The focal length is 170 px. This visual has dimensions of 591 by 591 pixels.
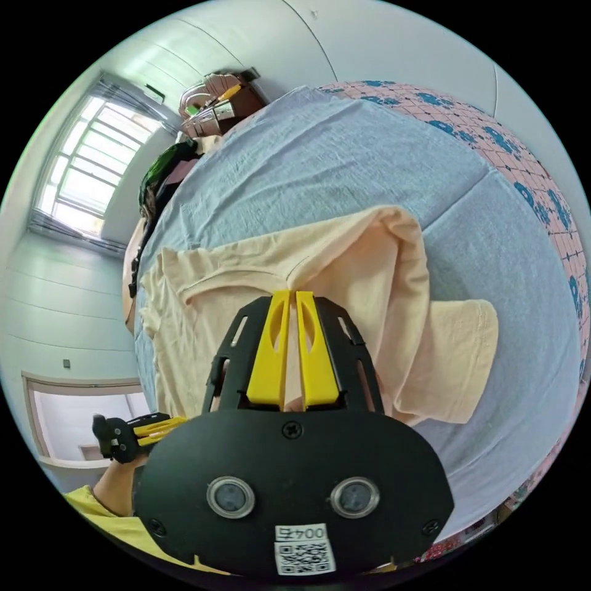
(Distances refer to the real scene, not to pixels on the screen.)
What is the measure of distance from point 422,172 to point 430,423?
32.6 centimetres

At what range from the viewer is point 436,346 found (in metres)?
0.12

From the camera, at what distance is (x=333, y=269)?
0.592 feet

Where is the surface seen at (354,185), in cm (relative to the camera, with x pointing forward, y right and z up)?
(20.6, 8.3, 16.5)

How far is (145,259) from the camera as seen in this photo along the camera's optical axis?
50.7cm

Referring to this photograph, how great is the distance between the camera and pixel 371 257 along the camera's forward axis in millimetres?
163

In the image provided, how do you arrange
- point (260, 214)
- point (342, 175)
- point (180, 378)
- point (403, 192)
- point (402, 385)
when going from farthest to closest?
point (180, 378), point (260, 214), point (342, 175), point (403, 192), point (402, 385)

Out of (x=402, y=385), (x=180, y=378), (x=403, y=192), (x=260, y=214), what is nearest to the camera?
(x=402, y=385)

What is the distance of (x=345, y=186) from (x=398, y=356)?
0.23m

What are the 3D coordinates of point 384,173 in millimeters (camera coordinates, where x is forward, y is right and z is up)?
(188, 126, 183)

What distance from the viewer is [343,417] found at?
0.158ft

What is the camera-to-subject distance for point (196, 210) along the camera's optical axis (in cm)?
38.0

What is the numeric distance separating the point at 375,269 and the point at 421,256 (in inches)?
2.00

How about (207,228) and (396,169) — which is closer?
(396,169)

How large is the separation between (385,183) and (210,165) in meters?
0.49

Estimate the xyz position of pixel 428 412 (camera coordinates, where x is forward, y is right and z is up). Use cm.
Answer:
(11.5, 12.7, -10.6)

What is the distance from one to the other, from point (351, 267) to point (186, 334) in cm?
35.0

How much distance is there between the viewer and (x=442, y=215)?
15.2 cm

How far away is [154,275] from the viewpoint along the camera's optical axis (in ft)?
1.47

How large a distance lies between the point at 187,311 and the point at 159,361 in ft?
0.59

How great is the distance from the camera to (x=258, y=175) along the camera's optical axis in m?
0.29

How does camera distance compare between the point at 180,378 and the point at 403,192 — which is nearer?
the point at 403,192

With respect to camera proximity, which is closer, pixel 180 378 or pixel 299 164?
pixel 299 164
